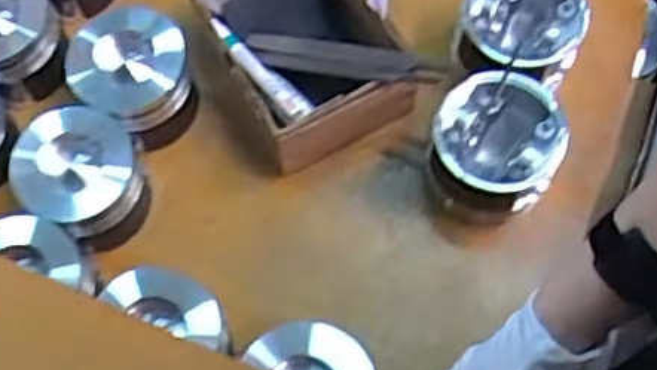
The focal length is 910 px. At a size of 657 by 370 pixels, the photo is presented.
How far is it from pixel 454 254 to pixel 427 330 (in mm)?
76

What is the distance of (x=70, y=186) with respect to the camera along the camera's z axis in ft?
2.690

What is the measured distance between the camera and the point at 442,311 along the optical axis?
0.873m

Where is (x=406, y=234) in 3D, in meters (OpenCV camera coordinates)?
(0.072, 0.046, 0.869)

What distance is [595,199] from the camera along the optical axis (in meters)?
0.892

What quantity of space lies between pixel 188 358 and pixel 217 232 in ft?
0.605

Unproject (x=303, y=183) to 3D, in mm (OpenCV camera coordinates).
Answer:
(-25, -2, 907)

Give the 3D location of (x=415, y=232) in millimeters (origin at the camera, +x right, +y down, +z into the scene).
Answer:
(80, 45, 867)

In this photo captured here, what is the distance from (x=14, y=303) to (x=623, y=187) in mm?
574

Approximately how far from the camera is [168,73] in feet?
2.934

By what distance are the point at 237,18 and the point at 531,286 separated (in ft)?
1.295

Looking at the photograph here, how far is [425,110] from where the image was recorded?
2.969 ft

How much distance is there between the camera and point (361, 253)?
0.867 metres

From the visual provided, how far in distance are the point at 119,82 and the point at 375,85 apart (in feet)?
0.812

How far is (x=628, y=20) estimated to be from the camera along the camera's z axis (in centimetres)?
97.9

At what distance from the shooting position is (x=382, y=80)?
2.723 ft

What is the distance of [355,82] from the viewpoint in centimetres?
84.0

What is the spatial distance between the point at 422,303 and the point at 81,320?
0.321 m
